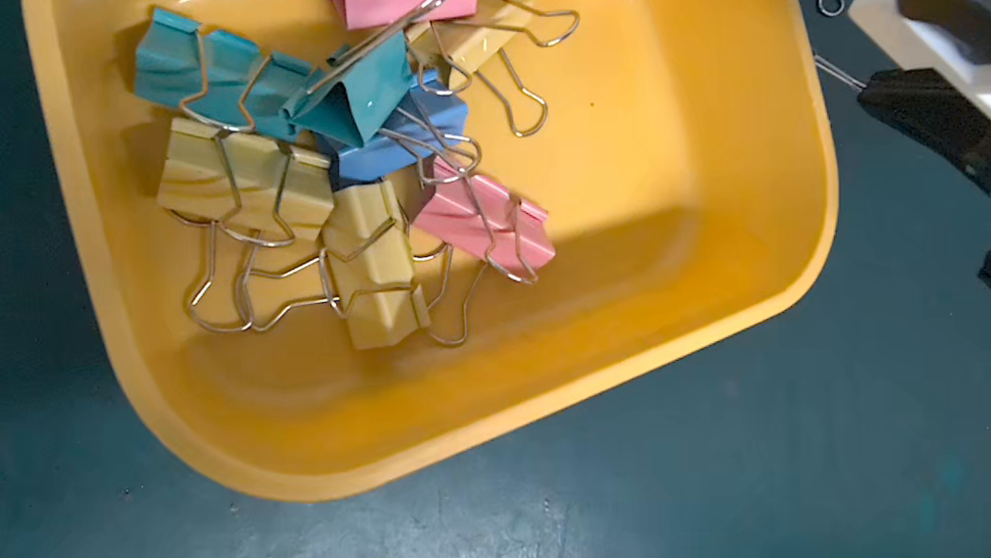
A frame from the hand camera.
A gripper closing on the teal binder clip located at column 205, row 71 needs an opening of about 3.0 cm.
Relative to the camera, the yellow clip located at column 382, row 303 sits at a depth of 20.9 cm.
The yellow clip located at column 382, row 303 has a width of 2.8 cm.
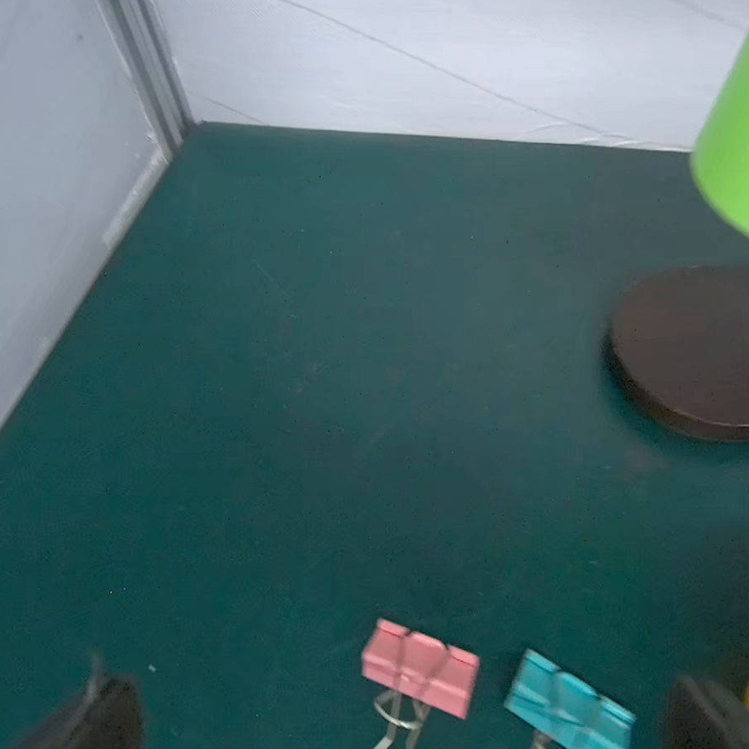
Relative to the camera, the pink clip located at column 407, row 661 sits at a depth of 26.8 cm.
